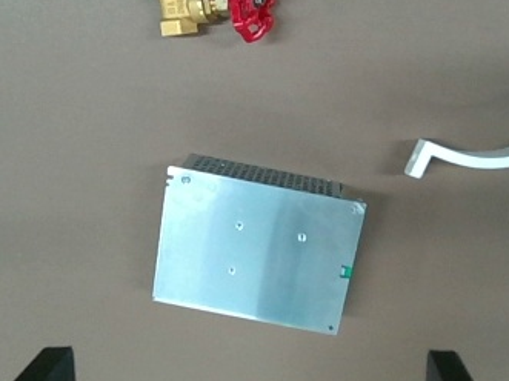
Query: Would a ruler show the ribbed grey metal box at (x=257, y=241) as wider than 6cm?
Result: Yep.
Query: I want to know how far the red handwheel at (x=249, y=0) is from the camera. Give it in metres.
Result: 0.353m.
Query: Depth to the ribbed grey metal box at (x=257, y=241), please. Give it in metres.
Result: 0.393m.
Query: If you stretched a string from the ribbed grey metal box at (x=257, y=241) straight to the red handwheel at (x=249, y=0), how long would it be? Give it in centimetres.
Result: 15.4cm.
